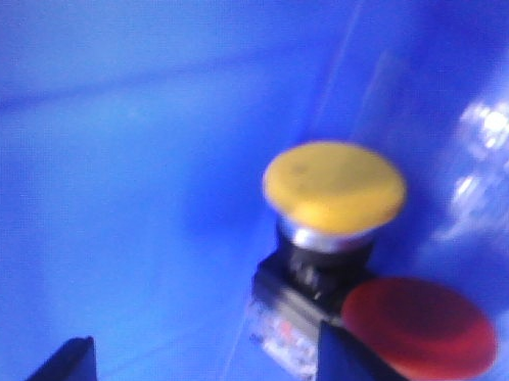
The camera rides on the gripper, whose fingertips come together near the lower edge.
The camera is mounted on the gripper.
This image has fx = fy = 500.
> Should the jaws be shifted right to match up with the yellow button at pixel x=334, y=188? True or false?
true
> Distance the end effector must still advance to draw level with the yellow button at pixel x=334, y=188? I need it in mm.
32 mm
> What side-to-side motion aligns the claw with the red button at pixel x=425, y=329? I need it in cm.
5.5 cm right
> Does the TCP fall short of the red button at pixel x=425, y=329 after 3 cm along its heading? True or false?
false
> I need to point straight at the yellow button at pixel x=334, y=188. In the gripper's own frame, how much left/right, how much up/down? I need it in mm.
33 mm right, 35 mm up
